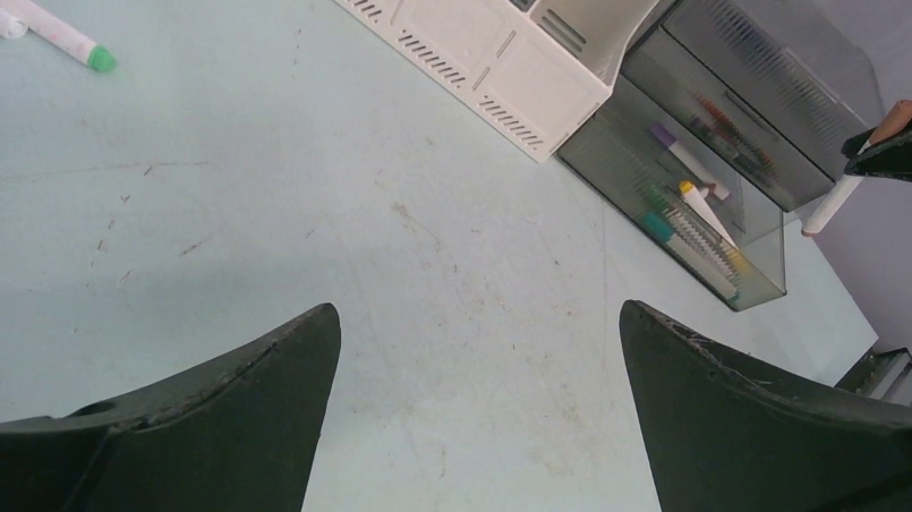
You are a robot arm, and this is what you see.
* **closer to fingertips, the marker at (658, 130) vs the green cap at (101, 60):** The green cap.
